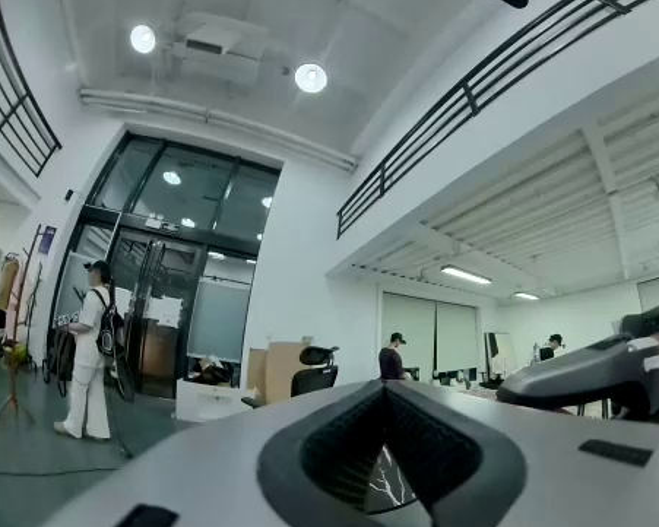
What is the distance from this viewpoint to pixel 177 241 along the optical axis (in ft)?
12.020

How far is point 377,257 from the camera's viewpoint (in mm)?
3755

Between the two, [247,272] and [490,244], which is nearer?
[490,244]

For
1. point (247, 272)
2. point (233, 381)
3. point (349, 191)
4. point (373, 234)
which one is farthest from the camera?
point (349, 191)

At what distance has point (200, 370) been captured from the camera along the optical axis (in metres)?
2.806

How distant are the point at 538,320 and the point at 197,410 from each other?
741.0 centimetres

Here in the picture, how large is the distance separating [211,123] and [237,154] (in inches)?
31.57

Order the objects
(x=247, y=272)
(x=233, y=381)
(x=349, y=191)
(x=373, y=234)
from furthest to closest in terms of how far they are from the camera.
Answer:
1. (x=349, y=191)
2. (x=247, y=272)
3. (x=233, y=381)
4. (x=373, y=234)

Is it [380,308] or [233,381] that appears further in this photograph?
[380,308]

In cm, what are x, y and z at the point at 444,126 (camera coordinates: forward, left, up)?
(189.2, -112.7, 147.1)

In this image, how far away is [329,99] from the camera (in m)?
3.791

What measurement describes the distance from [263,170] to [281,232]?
65.73 inches

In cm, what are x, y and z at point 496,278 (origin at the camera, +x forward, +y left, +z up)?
(350.3, -321.1, -26.2)

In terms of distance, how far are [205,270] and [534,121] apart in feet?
14.738

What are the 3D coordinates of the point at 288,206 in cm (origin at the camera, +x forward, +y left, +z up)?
(422.6, 79.0, 107.6)

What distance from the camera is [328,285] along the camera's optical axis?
4.026m

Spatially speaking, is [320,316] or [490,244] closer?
[490,244]

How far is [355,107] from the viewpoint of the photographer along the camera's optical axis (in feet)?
12.593

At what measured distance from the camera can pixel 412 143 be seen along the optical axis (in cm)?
240.0

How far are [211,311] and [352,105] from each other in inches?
176.25

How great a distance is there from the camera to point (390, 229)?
229.7 cm

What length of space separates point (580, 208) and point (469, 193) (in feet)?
4.633

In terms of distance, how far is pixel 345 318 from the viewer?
3.947 metres
